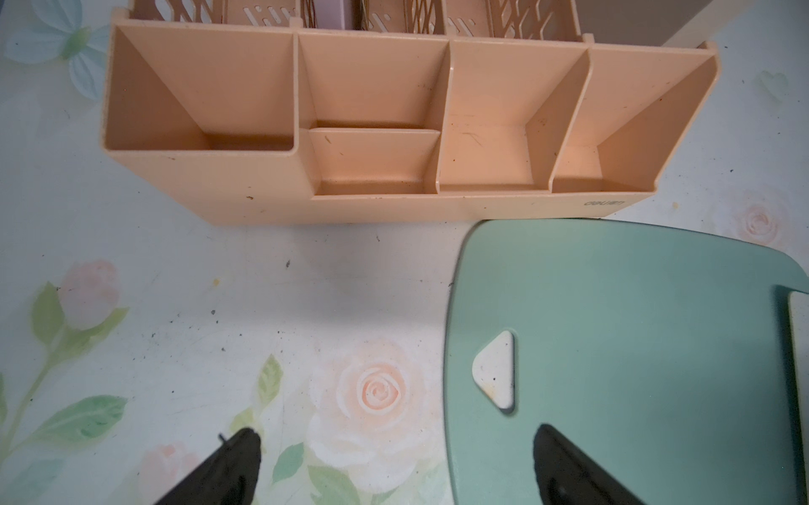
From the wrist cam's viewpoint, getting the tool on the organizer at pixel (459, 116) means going up.
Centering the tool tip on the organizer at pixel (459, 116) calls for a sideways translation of 4.4 centimetres to the right.
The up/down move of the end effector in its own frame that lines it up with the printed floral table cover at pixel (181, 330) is 4.1 centimetres down.
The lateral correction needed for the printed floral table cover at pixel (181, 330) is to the left.
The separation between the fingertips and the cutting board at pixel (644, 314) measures 25.4 centimetres.
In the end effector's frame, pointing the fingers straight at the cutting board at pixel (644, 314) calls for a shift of 20.9 centimetres to the right and 5.8 centimetres down.
